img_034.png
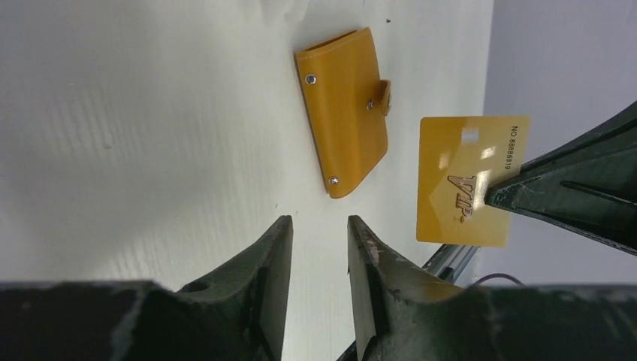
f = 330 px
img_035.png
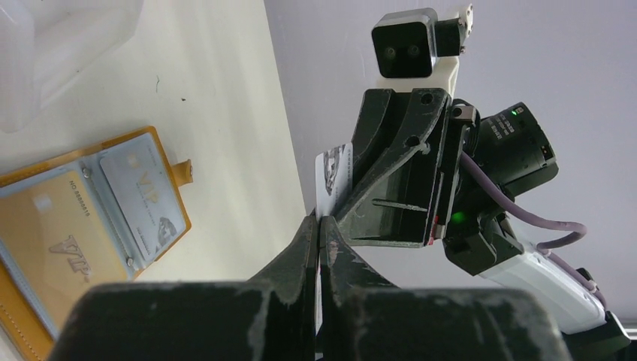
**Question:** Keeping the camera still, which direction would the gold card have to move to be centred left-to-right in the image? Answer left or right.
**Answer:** Right

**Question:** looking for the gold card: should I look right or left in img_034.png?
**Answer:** Right

